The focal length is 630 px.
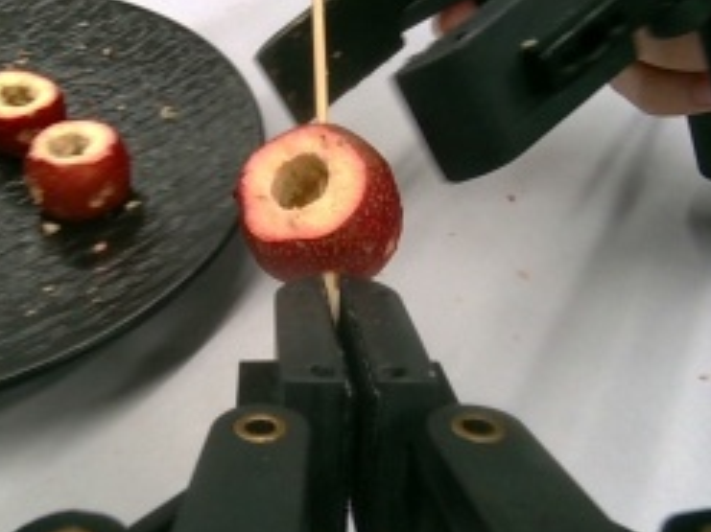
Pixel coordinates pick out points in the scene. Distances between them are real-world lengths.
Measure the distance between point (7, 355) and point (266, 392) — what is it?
0.281ft

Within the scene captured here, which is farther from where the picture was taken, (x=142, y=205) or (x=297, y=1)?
(x=297, y=1)

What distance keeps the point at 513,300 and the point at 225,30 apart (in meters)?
0.190

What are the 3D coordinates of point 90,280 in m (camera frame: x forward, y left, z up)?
(0.160, 0.071, -0.004)

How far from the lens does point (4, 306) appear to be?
151 millimetres

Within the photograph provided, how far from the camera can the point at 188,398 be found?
159 millimetres

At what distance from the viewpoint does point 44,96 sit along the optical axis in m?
0.195

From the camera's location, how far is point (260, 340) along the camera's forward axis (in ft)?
0.576

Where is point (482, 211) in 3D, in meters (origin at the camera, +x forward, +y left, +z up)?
(0.232, -0.044, 0.019)

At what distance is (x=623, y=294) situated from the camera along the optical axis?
0.214m

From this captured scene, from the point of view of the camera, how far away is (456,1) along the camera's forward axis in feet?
0.585

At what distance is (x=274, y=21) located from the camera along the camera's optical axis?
0.309 metres

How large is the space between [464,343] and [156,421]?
91mm

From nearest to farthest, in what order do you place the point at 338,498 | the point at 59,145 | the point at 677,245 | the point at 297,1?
1. the point at 338,498
2. the point at 59,145
3. the point at 677,245
4. the point at 297,1

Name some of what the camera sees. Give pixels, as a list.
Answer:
- thin wooden skewer (320, 15)

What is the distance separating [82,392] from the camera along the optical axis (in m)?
0.153

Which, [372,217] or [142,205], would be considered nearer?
[372,217]

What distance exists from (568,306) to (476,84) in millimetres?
121
